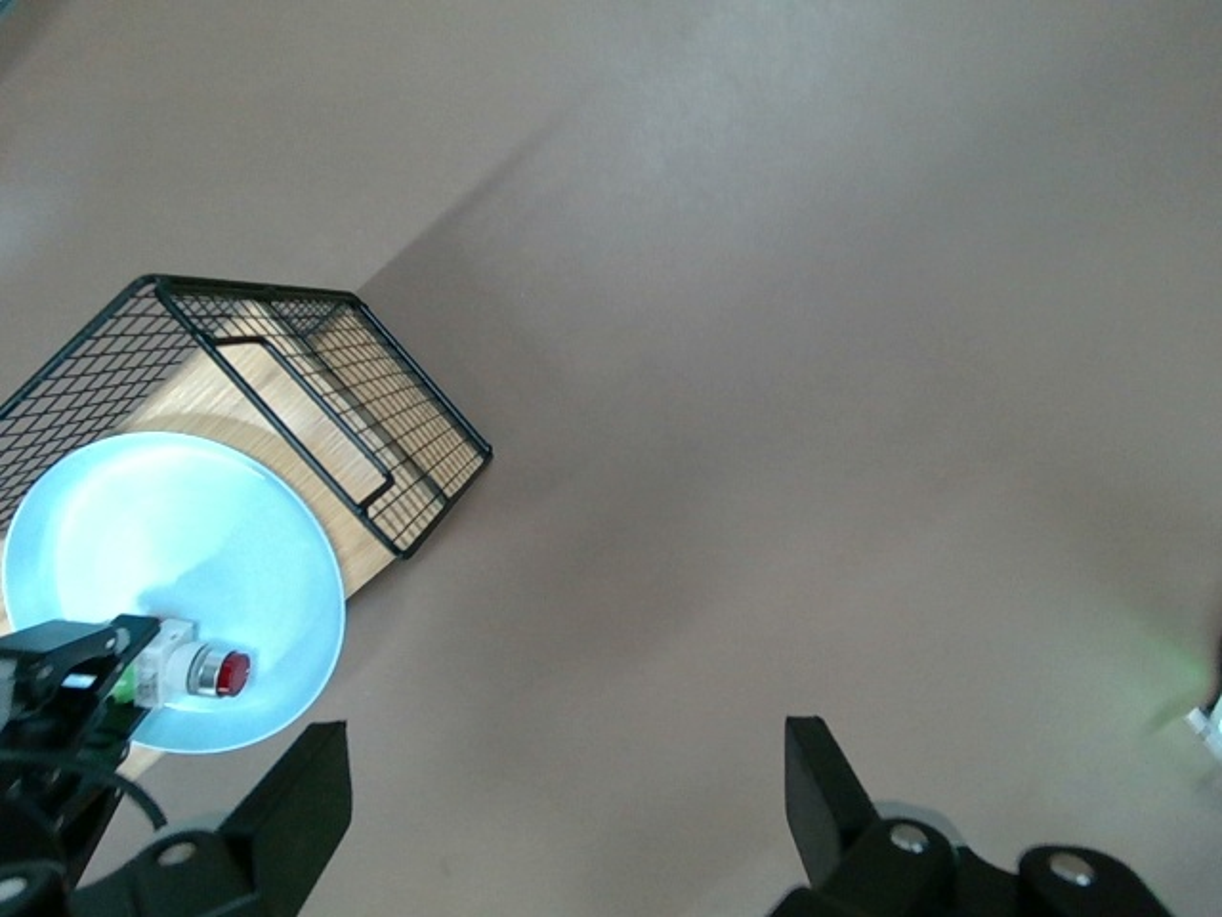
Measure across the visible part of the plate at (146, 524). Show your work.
Real size ≈ 18.0 cm
Edges: (55, 465), (308, 706)
Size in the image = sqrt((308 - 55)^2 + (706 - 465)^2) = 349 px
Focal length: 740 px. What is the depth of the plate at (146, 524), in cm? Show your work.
Depth = focal length * real size / size in the image = 740 * 18.0 / 349 = 38.2 cm
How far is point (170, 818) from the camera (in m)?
0.641
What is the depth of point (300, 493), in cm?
40.1
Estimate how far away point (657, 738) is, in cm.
61.8
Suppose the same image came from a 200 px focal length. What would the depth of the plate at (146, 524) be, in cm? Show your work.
Depth = focal length * real size / size in the image = 200 * 18.0 / 349 = 10.3 cm
